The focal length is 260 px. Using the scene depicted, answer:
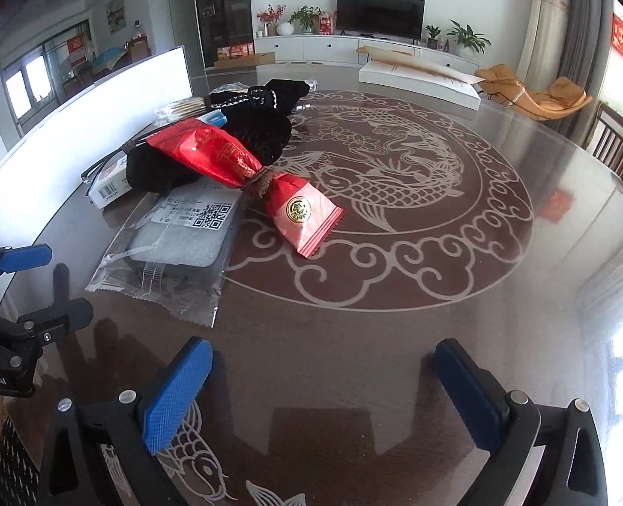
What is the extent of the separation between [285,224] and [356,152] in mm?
114

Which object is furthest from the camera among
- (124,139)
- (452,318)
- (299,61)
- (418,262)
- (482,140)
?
(299,61)

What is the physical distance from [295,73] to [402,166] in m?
0.356

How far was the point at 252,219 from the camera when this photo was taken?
16.9 cm

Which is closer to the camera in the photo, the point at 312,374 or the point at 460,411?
the point at 460,411

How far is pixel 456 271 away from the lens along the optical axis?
13.9cm

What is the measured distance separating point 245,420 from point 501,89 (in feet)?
6.935

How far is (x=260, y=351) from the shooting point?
11.5 cm

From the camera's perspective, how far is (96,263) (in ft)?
0.496

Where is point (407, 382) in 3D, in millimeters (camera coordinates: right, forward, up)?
(43, 103, -58)

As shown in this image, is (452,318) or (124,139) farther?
(124,139)

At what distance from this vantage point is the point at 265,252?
151 millimetres

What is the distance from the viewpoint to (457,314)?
12.2 cm

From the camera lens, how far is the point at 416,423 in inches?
3.56

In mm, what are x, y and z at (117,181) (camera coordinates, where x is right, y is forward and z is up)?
(-172, 181, 65)

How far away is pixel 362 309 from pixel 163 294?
0.111 metres

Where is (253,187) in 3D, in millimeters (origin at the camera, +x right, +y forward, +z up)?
(-33, 145, 37)

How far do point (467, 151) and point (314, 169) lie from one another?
0.557 ft

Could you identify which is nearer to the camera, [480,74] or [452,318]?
[452,318]

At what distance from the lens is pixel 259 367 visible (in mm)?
110

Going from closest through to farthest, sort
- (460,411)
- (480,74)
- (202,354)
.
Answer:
(460,411) → (202,354) → (480,74)

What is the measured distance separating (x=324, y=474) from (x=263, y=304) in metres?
0.086

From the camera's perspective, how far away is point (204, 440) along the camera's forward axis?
88 mm
